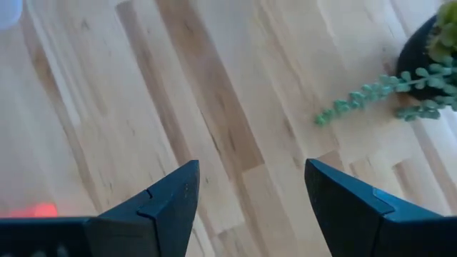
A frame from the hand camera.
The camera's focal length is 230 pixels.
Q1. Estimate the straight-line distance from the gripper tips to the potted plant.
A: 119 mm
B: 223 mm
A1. B

